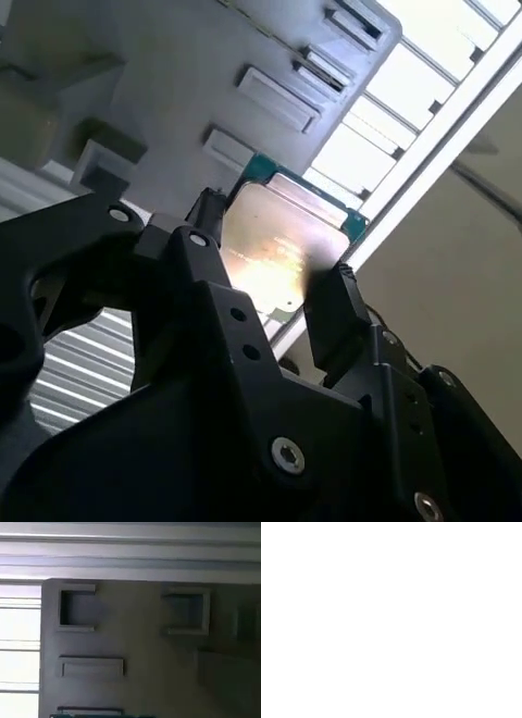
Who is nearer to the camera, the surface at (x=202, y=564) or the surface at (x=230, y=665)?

surface at (x=230, y=665)

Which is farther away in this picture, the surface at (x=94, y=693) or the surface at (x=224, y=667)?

surface at (x=94, y=693)

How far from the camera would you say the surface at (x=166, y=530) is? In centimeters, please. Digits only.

35.2

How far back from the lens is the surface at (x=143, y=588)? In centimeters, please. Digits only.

34.2

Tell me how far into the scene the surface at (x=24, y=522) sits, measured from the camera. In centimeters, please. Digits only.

33.4

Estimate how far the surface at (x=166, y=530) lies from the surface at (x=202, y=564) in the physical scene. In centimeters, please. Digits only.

4.6

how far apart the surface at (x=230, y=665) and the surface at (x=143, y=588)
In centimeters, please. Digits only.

11.1

